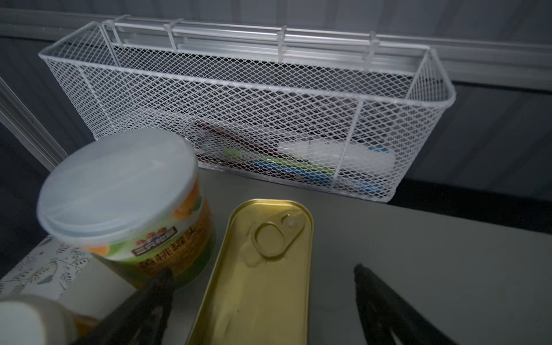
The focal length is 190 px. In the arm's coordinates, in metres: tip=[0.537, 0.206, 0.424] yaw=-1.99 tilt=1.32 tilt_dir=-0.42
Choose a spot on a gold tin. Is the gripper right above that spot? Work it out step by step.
Gold tin: pixel (271, 282)
Where the gripper would land: (263, 290)
Gap right in the picture ≈ 0.004 m
Gap up in the picture ≈ 0.004 m
Picture right, in the arm's axes = (cos(yaw), sin(yaw)) = (cos(-1.99), sin(-1.99)) = (-0.407, -0.913)
Picture up, in the arm's axes = (-sin(yaw), cos(yaw)) = (0.913, -0.407)
Move = gap right × picture right + gap up × picture up = 0.004 × (-0.407, -0.913) + 0.004 × (0.913, -0.407) = (0.002, -0.005) m
Goal = tip + move = (0.537, 0.206) + (0.002, -0.005) = (0.539, 0.201) m
Length of the move = √(0.002² + (-0.005)²) = 0.005 m
Lined up (within 0.02 m)? 0.005 < 0.02, so yes
